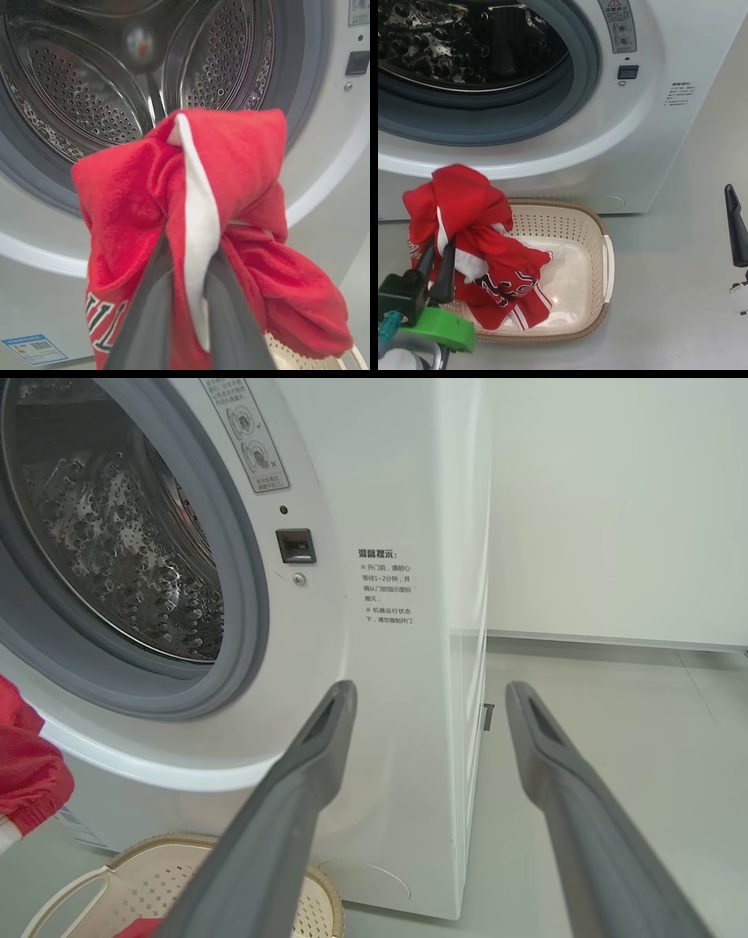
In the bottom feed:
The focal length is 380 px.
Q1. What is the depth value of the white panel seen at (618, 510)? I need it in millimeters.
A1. 659 millimeters.

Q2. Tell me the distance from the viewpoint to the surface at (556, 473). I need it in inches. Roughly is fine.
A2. 26 inches.

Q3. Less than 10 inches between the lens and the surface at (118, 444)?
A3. No.

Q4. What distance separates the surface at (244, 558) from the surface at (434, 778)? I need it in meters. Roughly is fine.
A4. 0.20 meters.

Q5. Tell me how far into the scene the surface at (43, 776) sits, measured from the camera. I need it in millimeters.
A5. 242 millimeters.

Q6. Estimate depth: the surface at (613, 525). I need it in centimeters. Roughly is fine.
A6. 67 centimeters.

